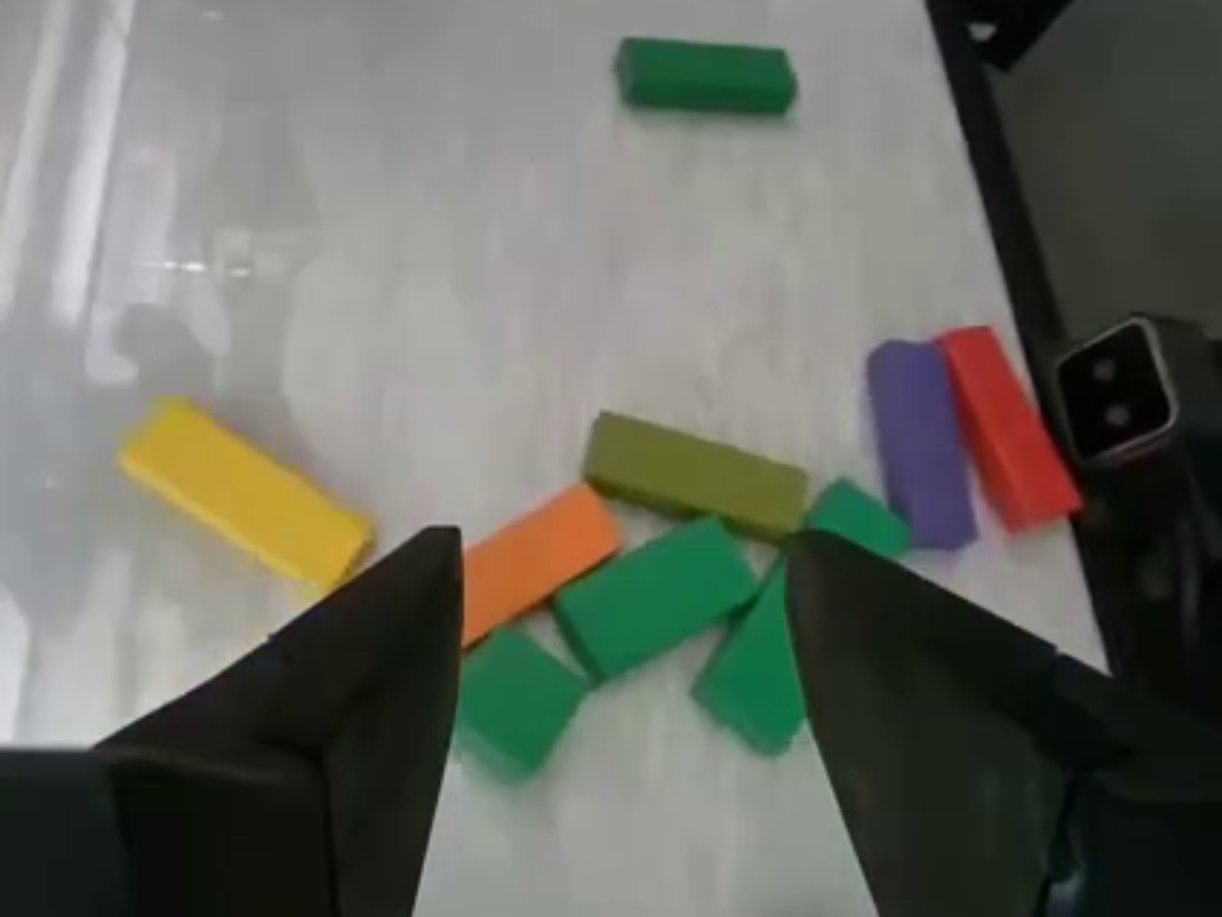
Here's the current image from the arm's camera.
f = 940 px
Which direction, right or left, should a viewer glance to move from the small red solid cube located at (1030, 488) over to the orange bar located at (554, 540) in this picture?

Left

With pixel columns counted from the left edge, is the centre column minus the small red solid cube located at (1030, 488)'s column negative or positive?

Negative

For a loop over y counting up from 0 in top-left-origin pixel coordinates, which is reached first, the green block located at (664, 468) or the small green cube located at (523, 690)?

The green block

